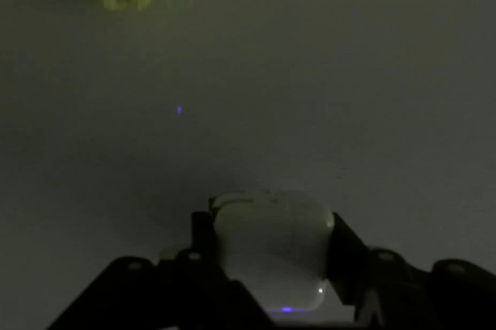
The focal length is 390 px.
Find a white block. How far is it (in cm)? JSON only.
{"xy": [274, 271], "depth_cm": 15.0}
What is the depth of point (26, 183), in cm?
19.2
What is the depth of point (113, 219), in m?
0.195
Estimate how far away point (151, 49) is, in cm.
17.8
